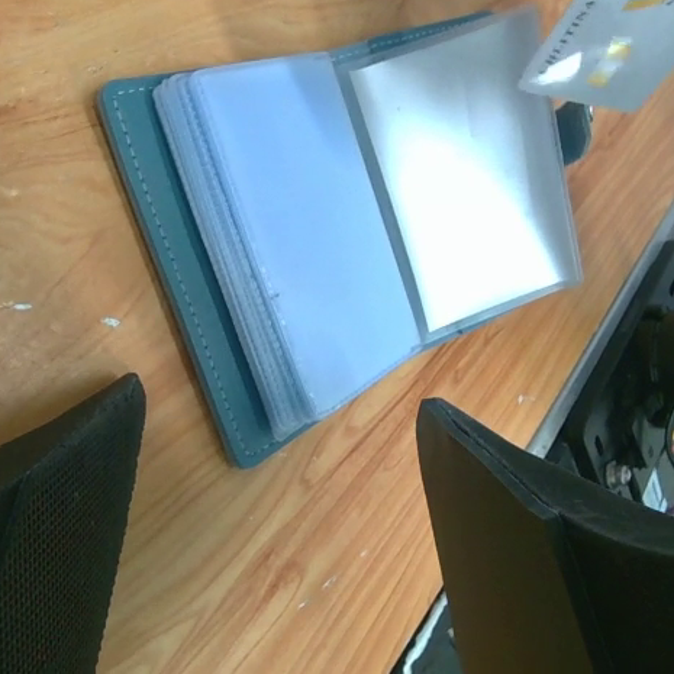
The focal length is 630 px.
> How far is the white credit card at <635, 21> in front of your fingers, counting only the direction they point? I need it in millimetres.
73 millimetres.
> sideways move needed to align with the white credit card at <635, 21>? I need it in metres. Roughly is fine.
0.08 metres right.
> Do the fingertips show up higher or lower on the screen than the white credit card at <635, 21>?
Lower.
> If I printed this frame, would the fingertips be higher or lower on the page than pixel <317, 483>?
Higher.
